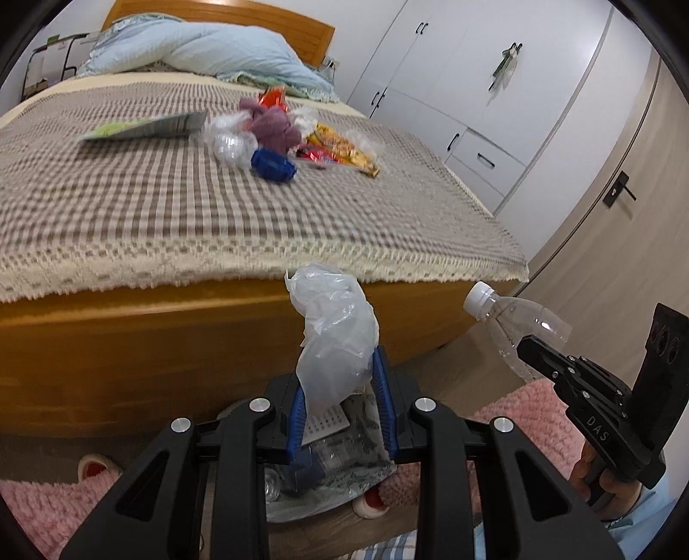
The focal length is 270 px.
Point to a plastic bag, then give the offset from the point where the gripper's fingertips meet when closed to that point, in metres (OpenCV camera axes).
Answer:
[334,340], offset (-0.002, -0.016, -0.035)

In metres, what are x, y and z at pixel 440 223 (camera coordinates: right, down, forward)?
(0.173, -0.113, 0.426)

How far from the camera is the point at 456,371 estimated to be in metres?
0.879

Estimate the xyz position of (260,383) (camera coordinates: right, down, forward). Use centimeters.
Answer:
(-10.5, 12.2, 32.0)

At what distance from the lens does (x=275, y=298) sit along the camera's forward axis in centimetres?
20.9

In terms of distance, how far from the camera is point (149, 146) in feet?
0.709

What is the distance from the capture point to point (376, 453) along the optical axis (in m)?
0.410

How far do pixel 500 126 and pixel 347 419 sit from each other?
4.799 ft

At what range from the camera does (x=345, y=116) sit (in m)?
0.859

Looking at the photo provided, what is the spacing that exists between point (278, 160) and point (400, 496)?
0.568 m

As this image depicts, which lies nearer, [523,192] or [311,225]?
[311,225]

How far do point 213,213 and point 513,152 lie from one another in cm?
139.1

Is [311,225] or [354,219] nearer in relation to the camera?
[311,225]

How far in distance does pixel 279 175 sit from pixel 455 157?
4.550ft

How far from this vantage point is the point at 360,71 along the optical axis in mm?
1752

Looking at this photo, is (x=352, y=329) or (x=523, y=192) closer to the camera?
(x=352, y=329)

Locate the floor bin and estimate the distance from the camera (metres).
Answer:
(345, 478), 0.378 metres

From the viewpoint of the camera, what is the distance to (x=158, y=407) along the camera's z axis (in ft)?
0.837

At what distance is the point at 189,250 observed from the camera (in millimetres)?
164
